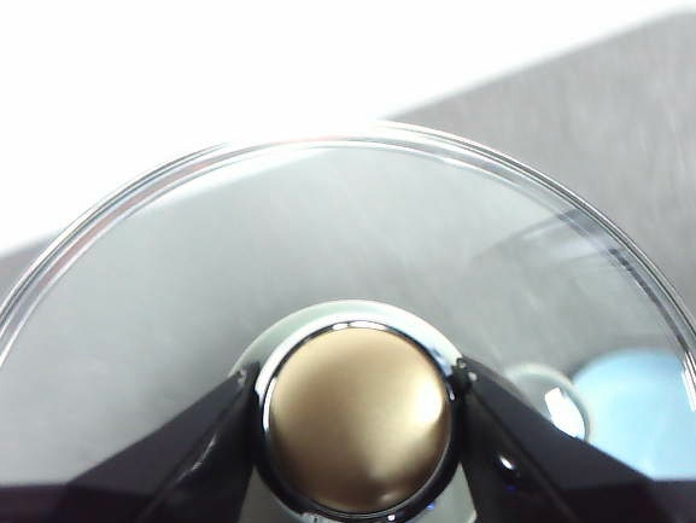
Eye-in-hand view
[request] How far is the surface at <52, 64> located from the surface at <368, 468>?
[reply] 54.8 cm.
[request] Give the depth of the surface at <326, 262> relative to the camera.
[reply] 61.2 cm.
[request] For the log: distance between the surface at <326, 262> and the surface at <618, 499>?
[reply] 55.4 cm.
[request] What distance is there between the surface at <555, 441> and the surface at <645, 376>?
[reply] 47.8 cm.
[request] Which is nearer to the camera, would you say: the surface at <368, 468> or the surface at <618, 499>?
[reply] The surface at <618, 499>.
